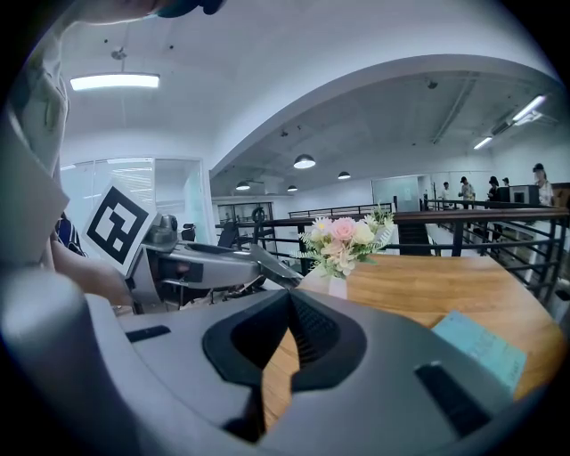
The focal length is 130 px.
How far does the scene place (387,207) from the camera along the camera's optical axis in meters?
4.35

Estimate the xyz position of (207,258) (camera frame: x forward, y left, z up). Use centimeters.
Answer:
(11.4, 7.6, -3.1)

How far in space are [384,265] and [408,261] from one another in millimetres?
147

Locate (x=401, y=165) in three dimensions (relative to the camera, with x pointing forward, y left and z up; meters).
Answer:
(3.594, -3.952, 2.095)

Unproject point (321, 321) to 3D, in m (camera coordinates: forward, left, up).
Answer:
(0.067, -0.020, -0.055)

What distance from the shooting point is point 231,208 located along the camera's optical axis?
17.276 feet

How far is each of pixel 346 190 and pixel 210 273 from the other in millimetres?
5937

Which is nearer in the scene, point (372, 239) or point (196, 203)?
point (372, 239)

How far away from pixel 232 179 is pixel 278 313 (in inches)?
216.36

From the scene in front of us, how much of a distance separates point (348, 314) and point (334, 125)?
4.06m

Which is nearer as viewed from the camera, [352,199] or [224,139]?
[224,139]

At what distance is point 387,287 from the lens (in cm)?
41.2

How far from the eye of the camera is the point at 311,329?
7.3cm

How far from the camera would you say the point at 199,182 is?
2.35m

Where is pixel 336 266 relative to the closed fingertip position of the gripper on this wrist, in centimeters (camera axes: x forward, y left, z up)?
(14.8, -10.6, -3.0)

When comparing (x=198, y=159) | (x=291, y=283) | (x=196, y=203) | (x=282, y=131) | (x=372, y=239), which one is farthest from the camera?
(x=282, y=131)

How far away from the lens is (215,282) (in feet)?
0.38

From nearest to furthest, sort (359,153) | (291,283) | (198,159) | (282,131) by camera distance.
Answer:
(291,283)
(198,159)
(282,131)
(359,153)

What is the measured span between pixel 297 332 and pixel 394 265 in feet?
2.30

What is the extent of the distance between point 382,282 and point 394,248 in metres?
0.53

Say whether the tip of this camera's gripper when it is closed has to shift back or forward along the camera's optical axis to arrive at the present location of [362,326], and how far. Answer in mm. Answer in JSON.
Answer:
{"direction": "back", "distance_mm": 55}

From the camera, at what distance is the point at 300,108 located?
1.11 metres

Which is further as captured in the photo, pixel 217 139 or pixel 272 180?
pixel 272 180

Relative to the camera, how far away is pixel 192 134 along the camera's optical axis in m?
2.05

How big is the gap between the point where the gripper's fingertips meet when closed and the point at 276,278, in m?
0.03

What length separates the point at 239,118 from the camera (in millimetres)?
1633

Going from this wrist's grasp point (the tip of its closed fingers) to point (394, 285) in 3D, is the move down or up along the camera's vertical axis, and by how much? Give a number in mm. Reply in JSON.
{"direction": "down", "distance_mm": 176}
